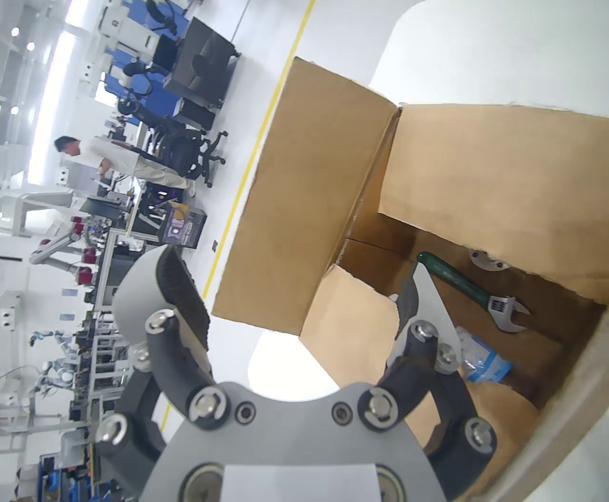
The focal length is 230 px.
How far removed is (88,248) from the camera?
3.106m

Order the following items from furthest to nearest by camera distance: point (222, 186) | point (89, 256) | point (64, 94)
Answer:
1. point (64, 94)
2. point (89, 256)
3. point (222, 186)

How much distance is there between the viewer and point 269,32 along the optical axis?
2284 millimetres

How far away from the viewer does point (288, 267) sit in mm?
275

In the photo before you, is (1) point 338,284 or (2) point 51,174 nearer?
(1) point 338,284

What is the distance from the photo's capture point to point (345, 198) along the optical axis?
0.259 metres

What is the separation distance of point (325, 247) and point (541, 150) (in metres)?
0.202

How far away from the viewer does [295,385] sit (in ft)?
1.685

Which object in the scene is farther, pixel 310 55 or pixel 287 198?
pixel 310 55

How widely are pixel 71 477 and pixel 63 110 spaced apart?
682.3 cm

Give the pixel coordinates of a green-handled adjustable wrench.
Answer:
(476, 289)

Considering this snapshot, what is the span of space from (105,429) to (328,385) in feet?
1.507

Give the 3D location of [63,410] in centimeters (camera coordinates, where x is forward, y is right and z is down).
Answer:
(364.1, -419.1, 283.3)

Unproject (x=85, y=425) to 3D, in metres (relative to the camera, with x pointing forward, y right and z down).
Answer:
(3.426, -3.544, 2.885)

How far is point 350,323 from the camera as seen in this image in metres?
0.251

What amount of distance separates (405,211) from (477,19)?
41.4 cm

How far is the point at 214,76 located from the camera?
2.730 m

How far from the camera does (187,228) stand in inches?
103.77
